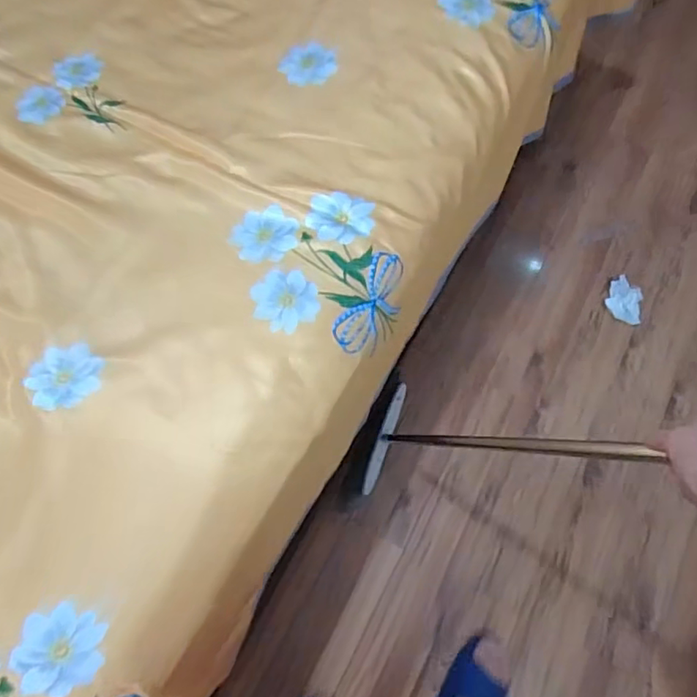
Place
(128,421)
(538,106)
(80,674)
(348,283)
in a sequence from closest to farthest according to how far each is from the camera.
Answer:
(80,674) < (128,421) < (348,283) < (538,106)

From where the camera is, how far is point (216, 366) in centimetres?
70.7

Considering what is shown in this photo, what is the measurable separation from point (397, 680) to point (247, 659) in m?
0.282

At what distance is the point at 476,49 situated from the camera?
0.898 m

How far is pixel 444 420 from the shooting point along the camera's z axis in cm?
122.5

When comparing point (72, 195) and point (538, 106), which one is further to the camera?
point (538, 106)

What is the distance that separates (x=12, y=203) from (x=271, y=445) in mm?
520

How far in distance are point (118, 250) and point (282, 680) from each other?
0.829 meters

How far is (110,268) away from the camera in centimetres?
76.8

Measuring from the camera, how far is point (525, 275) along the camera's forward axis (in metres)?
1.296

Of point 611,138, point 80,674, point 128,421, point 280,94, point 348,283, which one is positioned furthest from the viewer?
point 611,138

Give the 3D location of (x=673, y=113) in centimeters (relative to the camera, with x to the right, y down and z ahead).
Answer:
(85.2, -61.5, 148.7)

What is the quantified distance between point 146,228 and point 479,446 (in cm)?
76.4

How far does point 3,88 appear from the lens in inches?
35.83

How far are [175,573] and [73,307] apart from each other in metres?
0.366

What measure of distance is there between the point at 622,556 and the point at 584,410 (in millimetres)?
301

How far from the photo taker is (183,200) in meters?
0.801

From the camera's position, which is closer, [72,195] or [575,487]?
[72,195]

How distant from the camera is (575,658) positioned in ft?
3.489

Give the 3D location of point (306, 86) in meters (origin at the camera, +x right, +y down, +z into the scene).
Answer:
(-0.066, -0.409, 0.887)

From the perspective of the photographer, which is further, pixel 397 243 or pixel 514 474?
pixel 514 474

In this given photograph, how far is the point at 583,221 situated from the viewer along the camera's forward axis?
1345 millimetres

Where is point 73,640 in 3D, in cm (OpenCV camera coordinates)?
(-28.3, 30.1, 58.5)
